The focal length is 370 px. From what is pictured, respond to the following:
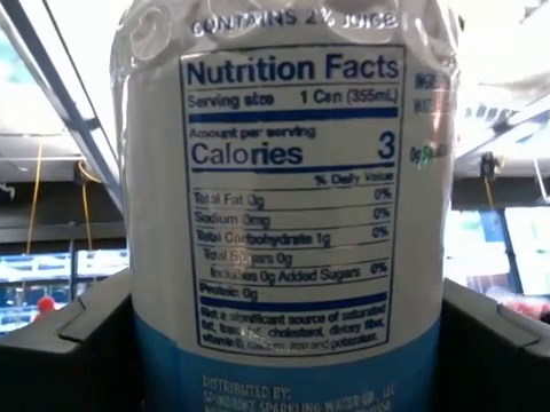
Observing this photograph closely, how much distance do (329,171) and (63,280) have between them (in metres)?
4.55

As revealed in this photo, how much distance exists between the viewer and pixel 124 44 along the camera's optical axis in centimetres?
6.1

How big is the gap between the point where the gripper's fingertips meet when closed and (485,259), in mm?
4919

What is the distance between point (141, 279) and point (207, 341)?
0.056 feet

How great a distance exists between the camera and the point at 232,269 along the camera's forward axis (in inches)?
2.29

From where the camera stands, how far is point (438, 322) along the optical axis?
7.3 cm

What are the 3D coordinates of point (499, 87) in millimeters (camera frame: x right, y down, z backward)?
(1910, -1017, -3353)

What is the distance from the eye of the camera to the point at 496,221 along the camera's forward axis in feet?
14.94

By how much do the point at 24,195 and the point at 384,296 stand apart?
493.9 centimetres

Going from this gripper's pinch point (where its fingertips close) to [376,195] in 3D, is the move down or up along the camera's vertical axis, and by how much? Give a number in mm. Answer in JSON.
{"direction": "up", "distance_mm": 22}

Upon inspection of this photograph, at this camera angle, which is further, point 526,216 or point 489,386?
point 526,216

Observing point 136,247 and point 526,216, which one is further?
point 526,216

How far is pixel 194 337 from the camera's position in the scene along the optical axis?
61 mm

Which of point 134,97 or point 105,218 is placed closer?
point 134,97

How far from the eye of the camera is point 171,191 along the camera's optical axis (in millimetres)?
59

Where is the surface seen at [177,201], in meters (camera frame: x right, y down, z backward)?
(-0.016, -0.001, -0.059)

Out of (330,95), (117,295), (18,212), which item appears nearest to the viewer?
(330,95)

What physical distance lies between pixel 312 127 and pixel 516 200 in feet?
17.44

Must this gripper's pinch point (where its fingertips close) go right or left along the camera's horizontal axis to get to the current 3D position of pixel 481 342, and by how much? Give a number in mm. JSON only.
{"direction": "right", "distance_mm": 37}

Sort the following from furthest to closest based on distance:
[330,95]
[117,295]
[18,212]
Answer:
[18,212]
[117,295]
[330,95]

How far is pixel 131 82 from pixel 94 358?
0.05 m

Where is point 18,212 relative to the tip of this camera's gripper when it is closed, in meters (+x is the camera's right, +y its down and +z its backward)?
(-2.925, 0.051, -3.861)

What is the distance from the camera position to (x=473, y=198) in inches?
177.58

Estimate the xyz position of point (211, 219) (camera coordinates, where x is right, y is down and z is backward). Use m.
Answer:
(-0.010, 0.002, -0.058)

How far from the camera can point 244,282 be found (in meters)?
0.06

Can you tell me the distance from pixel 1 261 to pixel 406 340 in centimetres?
479.2

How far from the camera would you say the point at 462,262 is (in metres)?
4.32
